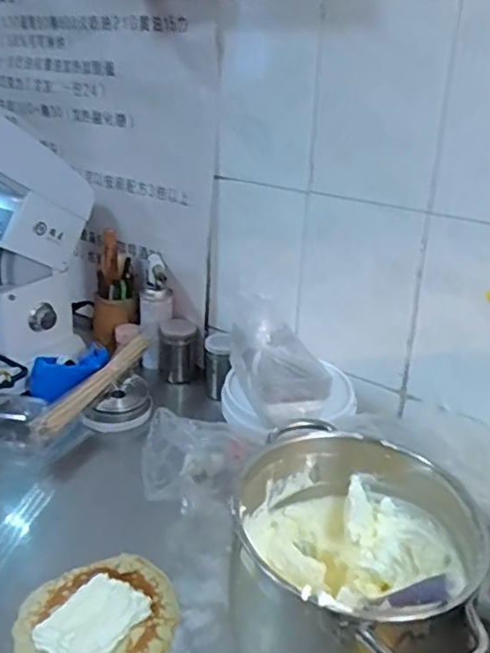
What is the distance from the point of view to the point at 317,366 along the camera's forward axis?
0.831 m

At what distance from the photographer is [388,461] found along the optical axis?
0.683 meters

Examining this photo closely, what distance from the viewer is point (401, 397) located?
0.980 meters

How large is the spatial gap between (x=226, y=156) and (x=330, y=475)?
0.558 metres

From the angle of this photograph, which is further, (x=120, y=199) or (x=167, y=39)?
(x=120, y=199)

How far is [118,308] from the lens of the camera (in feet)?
3.960

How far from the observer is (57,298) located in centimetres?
118.0

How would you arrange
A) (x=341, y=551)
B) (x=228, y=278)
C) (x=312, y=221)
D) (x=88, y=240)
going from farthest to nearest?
(x=88, y=240)
(x=228, y=278)
(x=312, y=221)
(x=341, y=551)

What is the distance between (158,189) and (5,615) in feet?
2.340

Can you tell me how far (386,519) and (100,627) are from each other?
33.7 centimetres

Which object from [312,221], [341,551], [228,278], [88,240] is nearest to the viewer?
[341,551]

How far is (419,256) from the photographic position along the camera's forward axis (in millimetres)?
886

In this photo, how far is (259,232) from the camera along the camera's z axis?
1.044 metres

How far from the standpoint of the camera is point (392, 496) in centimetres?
69.5

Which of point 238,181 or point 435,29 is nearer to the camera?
point 435,29

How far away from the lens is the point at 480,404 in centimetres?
91.5

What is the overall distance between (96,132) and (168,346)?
48.1 centimetres

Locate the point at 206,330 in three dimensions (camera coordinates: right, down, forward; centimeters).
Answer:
(-7.5, 0.4, 116.1)

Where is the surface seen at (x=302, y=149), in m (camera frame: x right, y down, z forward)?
(0.093, -0.286, 0.932)

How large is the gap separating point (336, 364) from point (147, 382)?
394mm

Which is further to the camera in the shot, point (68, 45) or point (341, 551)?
point (68, 45)

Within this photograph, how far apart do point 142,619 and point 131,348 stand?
516 mm

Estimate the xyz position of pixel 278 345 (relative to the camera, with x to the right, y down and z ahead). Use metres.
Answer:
(0.047, 0.025, 0.858)
